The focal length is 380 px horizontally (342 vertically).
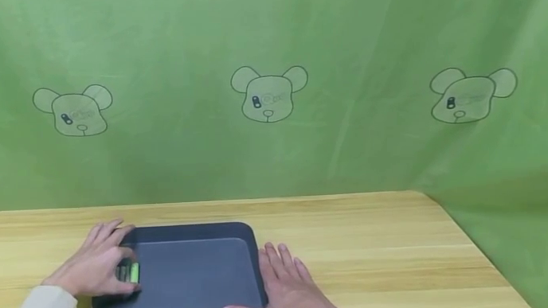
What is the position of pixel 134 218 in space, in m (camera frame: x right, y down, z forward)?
(-0.273, 0.145, 0.730)

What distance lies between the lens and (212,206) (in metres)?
0.811

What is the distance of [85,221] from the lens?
0.715 m

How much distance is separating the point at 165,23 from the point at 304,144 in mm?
364

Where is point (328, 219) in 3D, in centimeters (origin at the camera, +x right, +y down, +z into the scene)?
(9.7, 13.8, 79.1)

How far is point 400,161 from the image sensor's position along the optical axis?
826 mm

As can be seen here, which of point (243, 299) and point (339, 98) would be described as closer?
point (243, 299)

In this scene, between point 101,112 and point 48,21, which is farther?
point 101,112

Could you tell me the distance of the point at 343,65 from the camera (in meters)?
0.643

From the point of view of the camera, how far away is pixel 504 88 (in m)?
0.716

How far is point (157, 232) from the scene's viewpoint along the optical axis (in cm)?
71.1

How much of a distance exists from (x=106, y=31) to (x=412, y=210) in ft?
2.224

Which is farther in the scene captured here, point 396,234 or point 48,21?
point 396,234

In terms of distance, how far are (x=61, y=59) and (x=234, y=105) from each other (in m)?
0.287

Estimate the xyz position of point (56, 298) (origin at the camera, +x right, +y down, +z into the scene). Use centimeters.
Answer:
(-27.3, 20.8, 44.9)

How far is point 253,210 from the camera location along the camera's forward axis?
2.623 ft

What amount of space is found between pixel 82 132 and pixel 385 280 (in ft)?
1.870

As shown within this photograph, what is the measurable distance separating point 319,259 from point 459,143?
33.9 centimetres

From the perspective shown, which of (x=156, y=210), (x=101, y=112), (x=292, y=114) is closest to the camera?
(x=101, y=112)

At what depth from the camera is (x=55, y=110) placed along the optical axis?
55.4 cm

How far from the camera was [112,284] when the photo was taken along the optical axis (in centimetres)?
53.9

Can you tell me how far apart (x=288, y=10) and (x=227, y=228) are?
427 millimetres

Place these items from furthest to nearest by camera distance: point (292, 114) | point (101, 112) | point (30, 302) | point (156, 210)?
point (156, 210)
point (292, 114)
point (101, 112)
point (30, 302)
